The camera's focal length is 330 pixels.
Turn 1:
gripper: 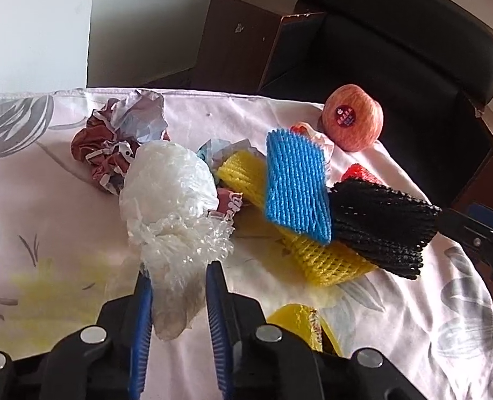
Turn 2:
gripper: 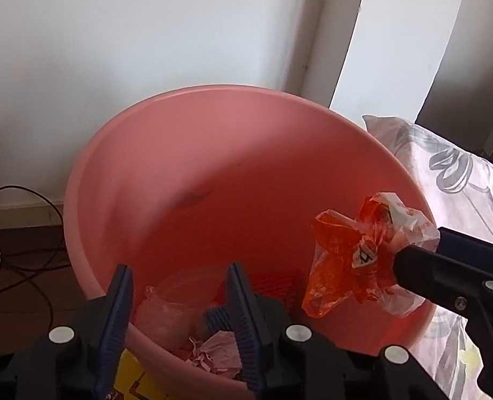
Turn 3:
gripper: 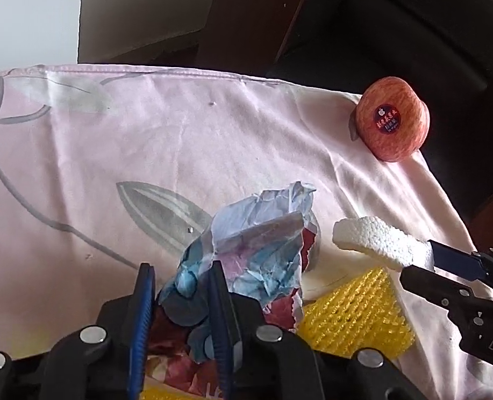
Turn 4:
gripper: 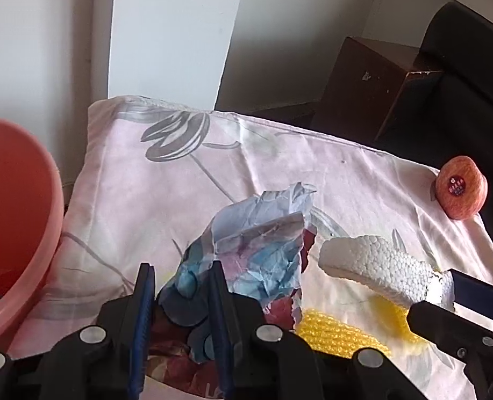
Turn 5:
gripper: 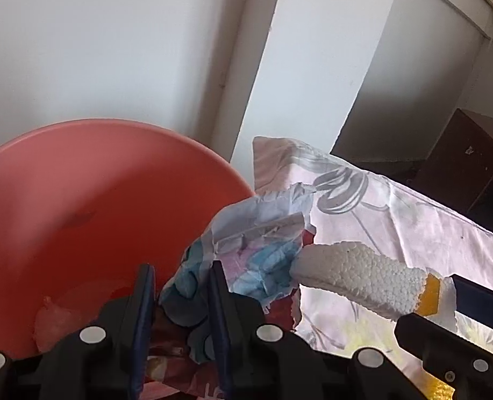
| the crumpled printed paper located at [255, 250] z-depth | 12.6 cm |
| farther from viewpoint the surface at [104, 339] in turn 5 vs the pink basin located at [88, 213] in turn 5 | the pink basin located at [88, 213] in turn 5 |
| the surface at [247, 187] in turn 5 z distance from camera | 24.7 cm |
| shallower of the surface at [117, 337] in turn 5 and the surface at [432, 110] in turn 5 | the surface at [117, 337] in turn 5 |
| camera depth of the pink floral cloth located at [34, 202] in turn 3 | 15.8 cm |
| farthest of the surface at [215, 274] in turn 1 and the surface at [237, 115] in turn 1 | the surface at [237, 115] in turn 1 |
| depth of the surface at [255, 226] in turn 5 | 12.4 cm |
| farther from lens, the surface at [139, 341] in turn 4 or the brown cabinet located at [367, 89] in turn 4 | the brown cabinet located at [367, 89] in turn 4 |
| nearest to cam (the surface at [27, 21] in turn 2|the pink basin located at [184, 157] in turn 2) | the pink basin located at [184, 157] in turn 2 |
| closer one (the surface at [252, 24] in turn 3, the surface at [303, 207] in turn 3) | the surface at [303, 207] in turn 3 |
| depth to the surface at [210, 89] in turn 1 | 79.7 cm |
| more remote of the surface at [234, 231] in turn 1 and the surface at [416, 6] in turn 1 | the surface at [416, 6] in turn 1 |
